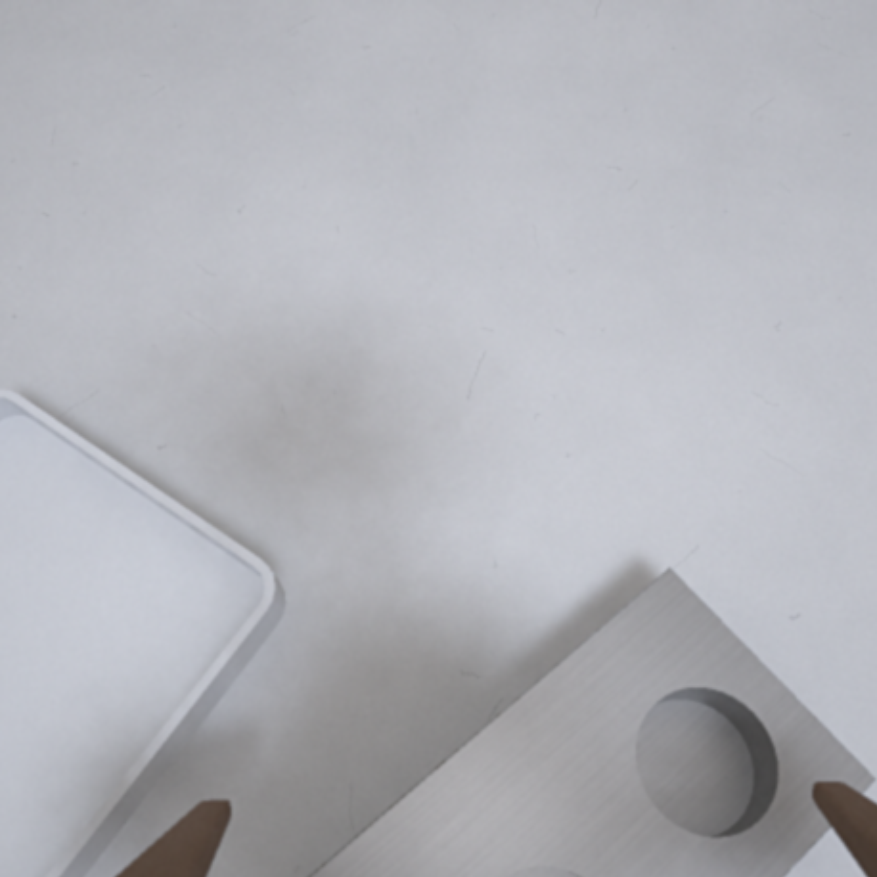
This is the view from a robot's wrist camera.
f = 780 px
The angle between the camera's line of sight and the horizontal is 62 deg.
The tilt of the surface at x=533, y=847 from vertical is 90 deg.
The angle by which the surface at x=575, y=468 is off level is 0 deg.
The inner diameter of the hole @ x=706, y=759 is 3 cm.
